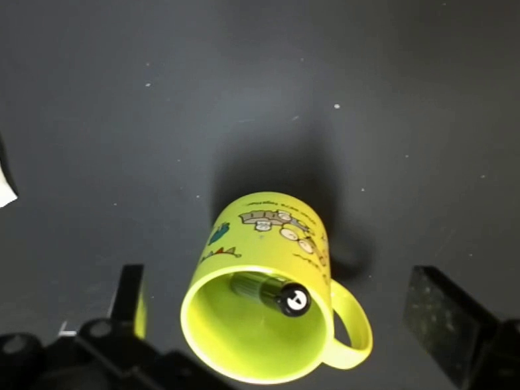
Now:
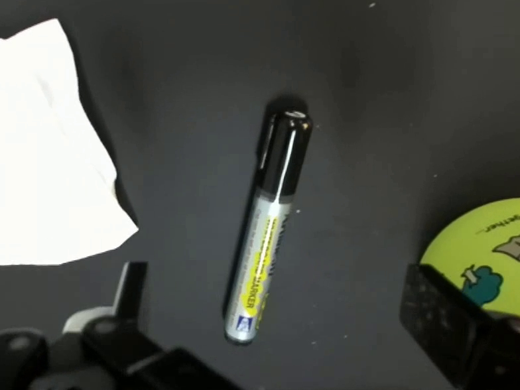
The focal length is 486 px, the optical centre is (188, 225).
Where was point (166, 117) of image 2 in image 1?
[30, 133]
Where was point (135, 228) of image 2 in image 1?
[15, 196]
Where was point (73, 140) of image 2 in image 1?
out of view
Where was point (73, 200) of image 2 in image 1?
out of view
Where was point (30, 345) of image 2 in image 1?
on the gripper
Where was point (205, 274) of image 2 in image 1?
[59, 236]
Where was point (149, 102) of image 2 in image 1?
[20, 122]
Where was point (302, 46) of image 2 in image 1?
[106, 104]
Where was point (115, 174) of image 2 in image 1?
out of view
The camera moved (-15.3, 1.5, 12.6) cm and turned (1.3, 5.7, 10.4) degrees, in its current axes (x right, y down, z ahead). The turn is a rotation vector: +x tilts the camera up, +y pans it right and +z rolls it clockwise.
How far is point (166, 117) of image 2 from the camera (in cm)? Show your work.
In image 1: (30, 133)
Lens distortion: small
With the camera's turn undone = (30, 133) rotated by (-1.3, -5.7, -10.4) degrees = (-38, 176)
Parallax in x = -38 - 166 = -204 px
Pixels from centre = -38 - 188 = -226 px
Depth = (focal length × move right - pixels from centre × move ahead) / parallax = (486 × (-15.3) - (-226) × 12.6) / (-204) = (-7435.8 - (-2847.6)) / (-204) = -4588.2 / (-204) = 22.5 cm
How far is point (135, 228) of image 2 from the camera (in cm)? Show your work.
In image 1: (15, 196)
Lens distortion: small
With the camera's turn undone = (15, 196) rotated by (-1.3, -5.7, -10.4) degrees = (-43, 244)
Parallax in x = -43 - 135 = -178 px
Pixels from centre = -43 - 188 = -231 px
Depth = (focal length × move right - pixels from centre × move ahead) / parallax = (486 × (-15.3) - (-231) × 12.6) / (-178) = (-7435.8 - (-2910.6)) / (-178) = -4525.2 / (-178) = 25.4 cm
